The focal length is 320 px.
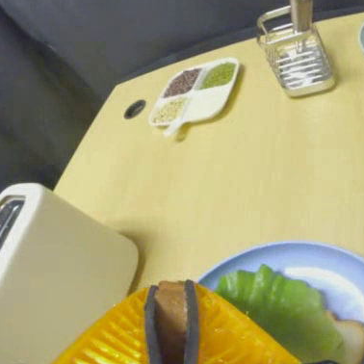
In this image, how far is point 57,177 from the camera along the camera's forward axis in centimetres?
83.1

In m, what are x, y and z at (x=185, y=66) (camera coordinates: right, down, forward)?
(0.008, -0.289, 0.645)

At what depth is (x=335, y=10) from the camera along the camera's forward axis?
0.49 m

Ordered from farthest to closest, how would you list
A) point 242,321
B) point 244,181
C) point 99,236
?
point 244,181, point 99,236, point 242,321

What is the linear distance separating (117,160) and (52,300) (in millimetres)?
339

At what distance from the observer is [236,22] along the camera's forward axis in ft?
1.98

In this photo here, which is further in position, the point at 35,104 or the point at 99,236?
the point at 35,104

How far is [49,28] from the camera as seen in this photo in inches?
27.30

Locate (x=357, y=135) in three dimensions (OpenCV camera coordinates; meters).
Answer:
(0.196, -0.056, 0.310)

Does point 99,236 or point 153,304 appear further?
point 99,236

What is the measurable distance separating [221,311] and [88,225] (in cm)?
22.3

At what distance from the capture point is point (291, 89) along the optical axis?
38.4 centimetres

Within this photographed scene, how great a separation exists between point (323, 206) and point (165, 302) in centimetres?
22.5

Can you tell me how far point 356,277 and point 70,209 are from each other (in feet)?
0.88

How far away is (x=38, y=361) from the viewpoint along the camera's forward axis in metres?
0.24

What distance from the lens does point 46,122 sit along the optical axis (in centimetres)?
80.4

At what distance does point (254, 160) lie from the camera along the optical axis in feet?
1.24
